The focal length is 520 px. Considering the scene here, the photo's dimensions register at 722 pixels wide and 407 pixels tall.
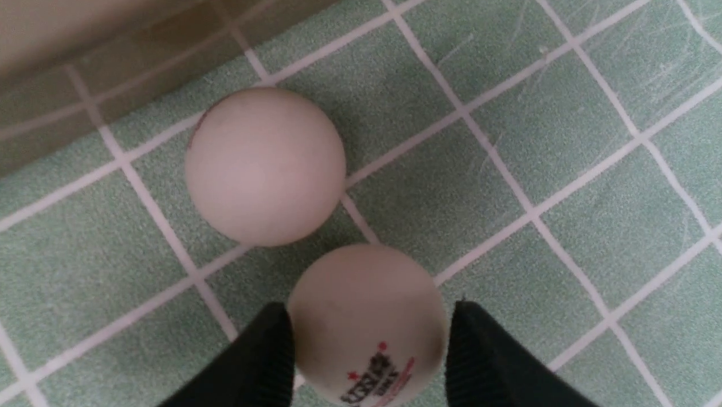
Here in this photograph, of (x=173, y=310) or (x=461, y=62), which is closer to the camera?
(x=173, y=310)

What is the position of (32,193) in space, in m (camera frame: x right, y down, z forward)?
(-0.089, -0.003, 0.141)

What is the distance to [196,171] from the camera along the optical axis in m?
0.123

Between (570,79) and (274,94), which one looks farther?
(570,79)

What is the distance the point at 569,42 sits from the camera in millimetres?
178

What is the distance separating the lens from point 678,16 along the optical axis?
187 millimetres

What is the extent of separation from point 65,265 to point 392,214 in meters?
0.090

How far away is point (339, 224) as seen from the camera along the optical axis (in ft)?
0.497

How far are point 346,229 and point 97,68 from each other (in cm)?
7.5

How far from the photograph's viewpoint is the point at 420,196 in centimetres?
15.8

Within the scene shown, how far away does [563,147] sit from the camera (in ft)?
0.553

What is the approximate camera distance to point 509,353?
3.54 inches

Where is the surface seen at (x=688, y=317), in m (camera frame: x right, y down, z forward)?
(0.103, 0.036, 0.162)

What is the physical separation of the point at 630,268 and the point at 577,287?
1.9 centimetres

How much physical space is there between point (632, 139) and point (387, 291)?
113 millimetres

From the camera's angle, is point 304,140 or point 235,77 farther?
point 235,77

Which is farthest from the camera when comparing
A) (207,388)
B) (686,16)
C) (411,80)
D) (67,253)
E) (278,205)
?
(686,16)

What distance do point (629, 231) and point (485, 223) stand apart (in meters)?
0.048

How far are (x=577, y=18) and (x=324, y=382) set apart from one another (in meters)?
0.149

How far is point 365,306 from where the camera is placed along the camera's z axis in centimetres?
10.8

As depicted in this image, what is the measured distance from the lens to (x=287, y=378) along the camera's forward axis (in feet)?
0.349

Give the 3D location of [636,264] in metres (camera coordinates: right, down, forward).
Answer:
(0.087, 0.019, 0.163)

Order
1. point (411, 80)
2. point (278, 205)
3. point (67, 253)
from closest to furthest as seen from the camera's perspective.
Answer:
point (278, 205) → point (67, 253) → point (411, 80)
